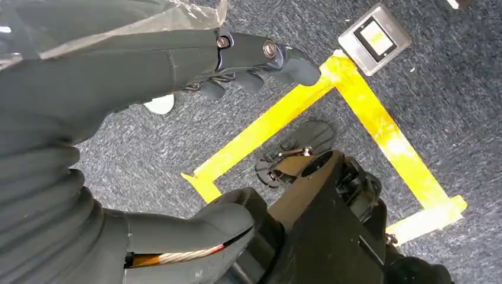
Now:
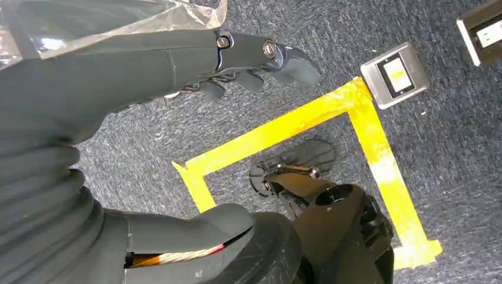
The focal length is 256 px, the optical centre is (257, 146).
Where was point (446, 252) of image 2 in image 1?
[471, 206]
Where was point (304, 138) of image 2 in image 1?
[300, 122]
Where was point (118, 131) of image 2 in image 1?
[126, 155]
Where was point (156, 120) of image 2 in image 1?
[158, 138]
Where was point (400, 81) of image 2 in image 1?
[381, 43]
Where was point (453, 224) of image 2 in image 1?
[471, 175]
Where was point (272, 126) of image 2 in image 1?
[266, 118]
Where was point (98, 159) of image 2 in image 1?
[115, 186]
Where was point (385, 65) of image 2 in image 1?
[362, 32]
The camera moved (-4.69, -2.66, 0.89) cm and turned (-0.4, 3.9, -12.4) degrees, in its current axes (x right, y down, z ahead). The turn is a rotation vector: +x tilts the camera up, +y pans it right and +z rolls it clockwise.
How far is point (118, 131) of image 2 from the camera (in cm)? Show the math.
In image 1: (126, 155)
Lens distortion: small
With the camera's turn undone = (126, 155) rotated by (0.4, -3.9, 12.4) degrees = (105, 122)
Parallax in x = 105 - 118 = -13 px
Pixels from centre = 105 - 257 = -152 px
Depth = (focal length * move right - pixels from centre * move ahead) / parallax = (256 * (-4.69) - (-152) * 0.89) / (-13) = (-1200.64 - (-135.28)) / (-13) = -1065.36 / (-13) = 82.0 cm
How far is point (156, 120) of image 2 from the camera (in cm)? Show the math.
In image 1: (158, 138)
Lens distortion: small
With the camera's turn undone = (158, 138) rotated by (0.4, -3.9, 12.4) degrees = (142, 112)
Parallax in x = 142 - 156 = -14 px
Pixels from centre = 142 - 257 = -115 px
Depth = (focal length * move right - pixels from centre * move ahead) / parallax = (256 * (-4.69) - (-115) * 0.89) / (-14) = (-1200.64 - (-102.35)) / (-14) = -1098.29 / (-14) = 78.4 cm
